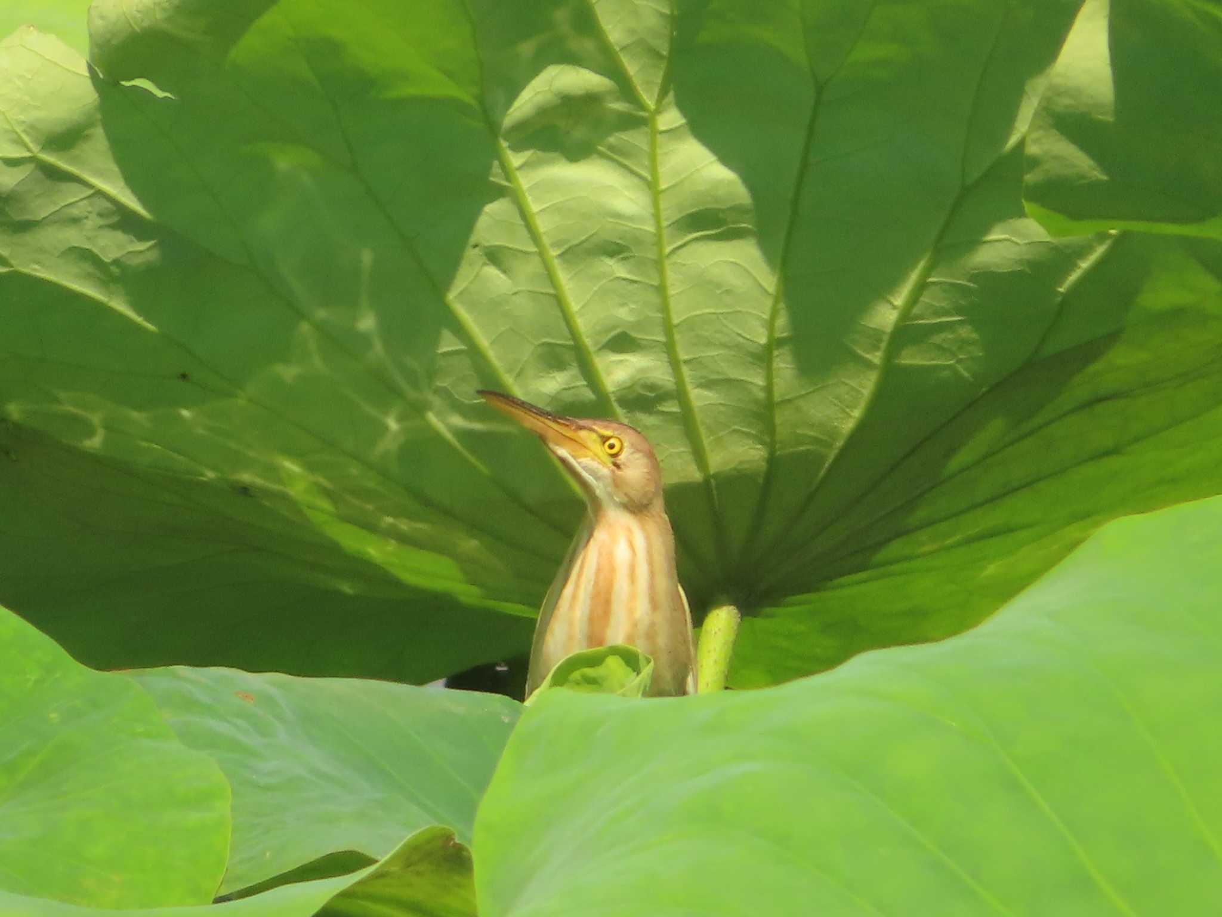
The distance between the camera and the green lotus stem at (716, 647) comes out to 110 cm.
